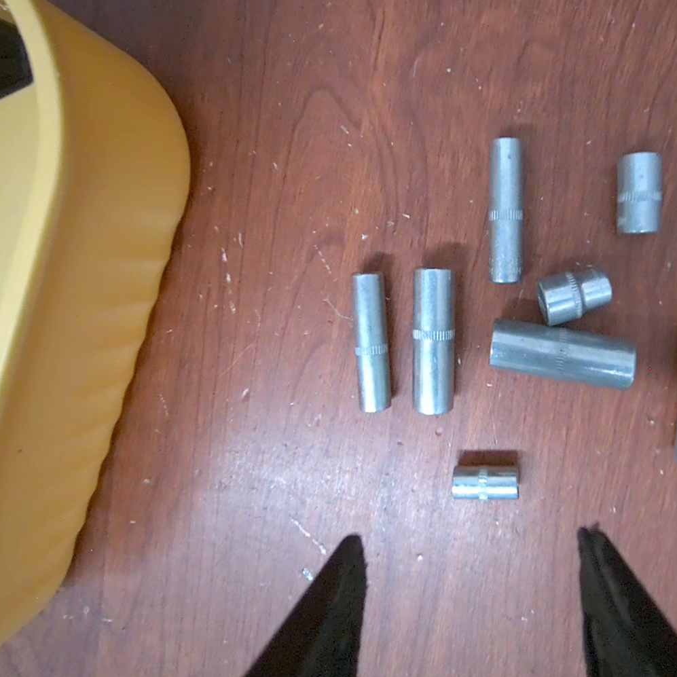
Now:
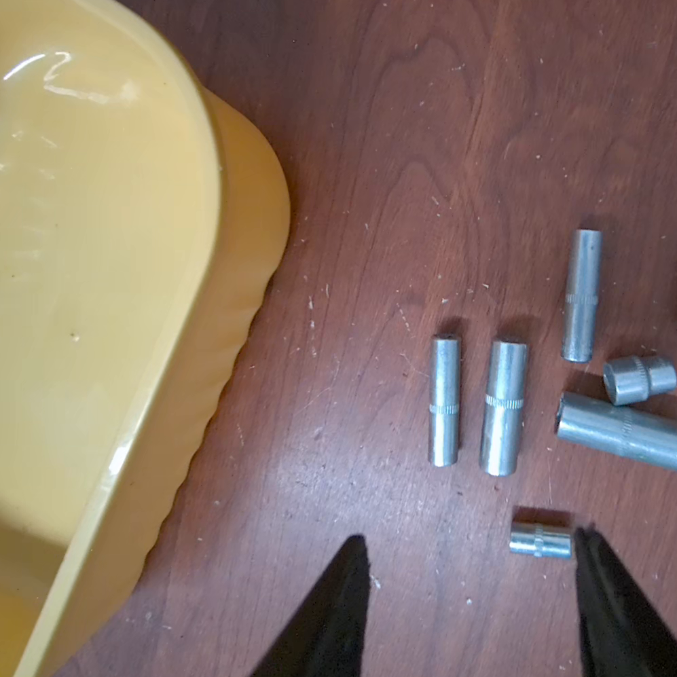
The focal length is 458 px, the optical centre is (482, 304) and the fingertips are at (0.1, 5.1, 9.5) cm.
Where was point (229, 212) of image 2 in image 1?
[85, 133]
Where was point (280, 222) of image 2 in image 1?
[178, 167]
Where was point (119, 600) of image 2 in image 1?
[43, 593]
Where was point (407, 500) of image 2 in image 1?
[345, 457]
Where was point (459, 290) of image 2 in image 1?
[379, 224]
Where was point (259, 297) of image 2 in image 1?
[162, 249]
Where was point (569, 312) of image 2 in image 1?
[493, 230]
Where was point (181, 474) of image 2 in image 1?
[98, 449]
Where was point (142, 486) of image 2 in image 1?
[35, 455]
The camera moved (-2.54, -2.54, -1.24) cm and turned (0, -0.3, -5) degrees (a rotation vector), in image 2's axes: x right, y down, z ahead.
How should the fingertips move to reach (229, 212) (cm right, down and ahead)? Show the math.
Match in image 1: (85, 133)
Lens distortion: small
With the camera's turn undone = (85, 133) rotated by (0, 0.3, 5) degrees = (105, 100)
Shift in x = 105 - 229 = -124 px
Pixels from centre = 105 - 482 = -377 px
Depth = (focal length · move right - pixels from centre · move ahead) / shift = (458 · (-2.54) - (-377) · (-1.24)) / (-124) = (-1163.32 - 467.48) / (-124) = -1630.8 / (-124) = 13.2 cm
Right of the camera ≈ -7.3 cm
Down from the camera ≈ -2.4 cm
From the fingertips = (right, down, depth) - fingertips = (-7.3, -2.4, 13.2) - (0.1, 5.1, 9.5) = (-7.4, -7.5, 3.7) cm
Between the fingers? no
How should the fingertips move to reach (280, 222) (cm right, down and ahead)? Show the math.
Match in image 1: (178, 167)
Lens distortion: small
With the camera's turn undone = (178, 167) rotated by (0, 0.3, 5) degrees = (194, 142)
Shift in x = 194 - 280 = -86 px
Pixels from centre = 194 - 482 = -288 px
Depth = (focal length · move right - pixels from centre · move ahead) / shift = (458 · (-2.54) - (-288) · (-1.24)) / (-86) = (-1163.32 - 357.12) / (-86) = -1520.44 / (-86) = 17.7 cm
Right of the camera ≈ -7.8 cm
Down from the camera ≈ -2.9 cm
From the fingertips = (right, down, depth) - fingertips = (-7.8, -2.9, 17.7) - (0.1, 5.1, 9.5) = (-7.9, -8.0, 8.2) cm
Between the fingers? no
